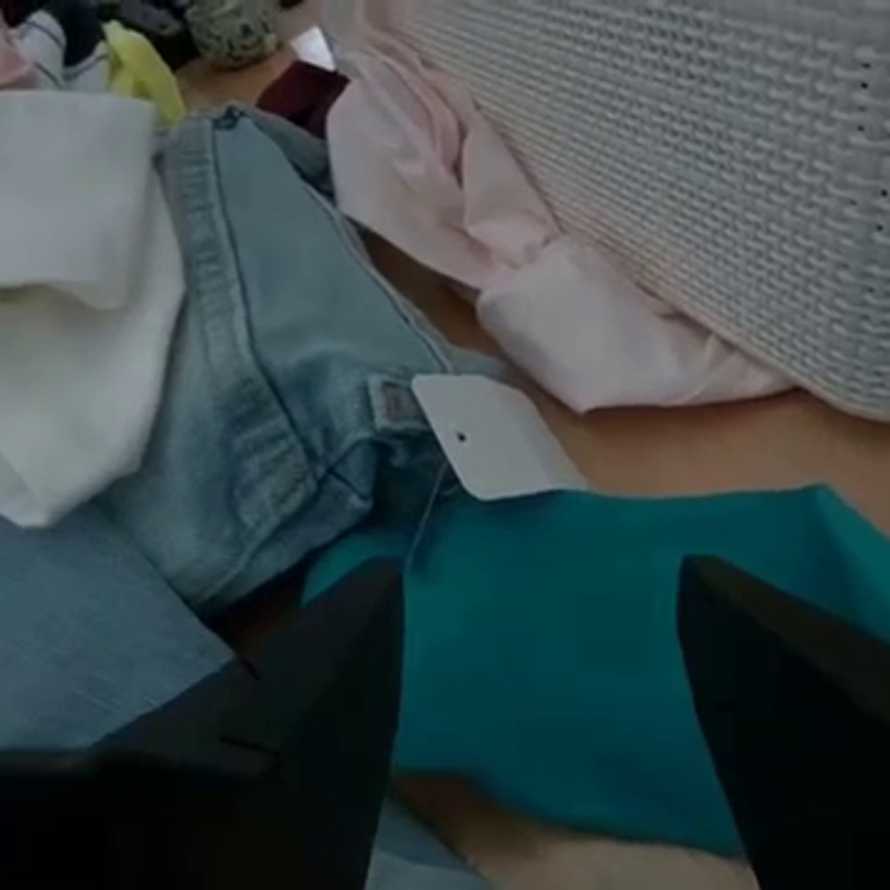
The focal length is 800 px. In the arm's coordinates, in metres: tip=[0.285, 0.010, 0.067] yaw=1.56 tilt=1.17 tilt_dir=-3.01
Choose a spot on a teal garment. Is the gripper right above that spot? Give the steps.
Teal garment: pixel (547, 705)
Going straight down, the gripper lands at: (628, 780)
Gap right in the picture ≈ -0.013 m
Gap up in the picture ≈ 0.015 m
Picture right, in the arm's axes = (cos(yaw), sin(yaw)) = (cos(1.56), sin(1.56)) = (0.011, 1.000)
Picture up, in the arm's axes = (-sin(yaw), cos(yaw)) = (-1.000, 0.011)
Move = gap right × picture right + gap up × picture up = -0.013 × (0.011, 1.000) + 0.015 × (-1.000, 0.011) = (-0.015, -0.013) m
Target = tip + move = (0.285, 0.010) + (-0.015, -0.013) = (0.270, -0.003) m
Distance to move = √((-0.015)² + (-0.013)²) = 0.01985 m
Lined up (within 0.02 m)? 0.01985 < 0.02, so yes
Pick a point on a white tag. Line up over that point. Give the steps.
White tag: pixel (510, 458)
Going straight down, the gripper lands at: (628, 780)
Gap right in the picture ≈ -0.014 m
Gap up in the picture ≈ 0.069 m
Picture right, in the arm's axes = (cos(yaw), sin(yaw)) = (cos(1.56), sin(1.56)) = (0.011, 1.000)
Picture up, in the arm's axes = (-sin(yaw), cos(yaw)) = (-1.000, 0.011)
Move = gap right × picture right + gap up × picture up = -0.014 × (0.011, 1.000) + 0.069 × (-1.000, 0.011) = (-0.069, -0.013) m
Target = tip + move = (0.285, 0.010) + (-0.069, -0.013) = (0.216, -0.003) m
Distance to move = √((-0.069)² + (-0.013)²) = 0.070 m
Lined up before moving (within 0.02 m)? 0.070 ≥ 0.02, so no
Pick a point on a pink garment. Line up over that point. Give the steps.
Pink garment: pixel (433, 184)
Going straight down, the gripper lands at: (628, 780)
Gap right in the picture ≈ -0.030 m
Gap up in the picture ≈ 0.187 m
Picture right, in the arm's axes = (cos(yaw), sin(yaw)) = (cos(1.56), sin(1.56)) = (0.011, 1.000)
Picture up, in the arm's axes = (-sin(yaw), cos(yaw)) = (-1.000, 0.011)
Move = gap right × picture right + gap up × picture up = -0.030 × (0.011, 1.000) + 0.187 × (-1.000, 0.011) = (-0.187, -0.028) m
Target = tip + move = (0.285, 0.010) + (-0.187, -0.028) = (0.098, -0.018) m
Distance to move = √((-0.187)² + (-0.028)²) = 0.189 m
Lined up before moving (within 0.02 m)? 0.189 ≥ 0.02, so no
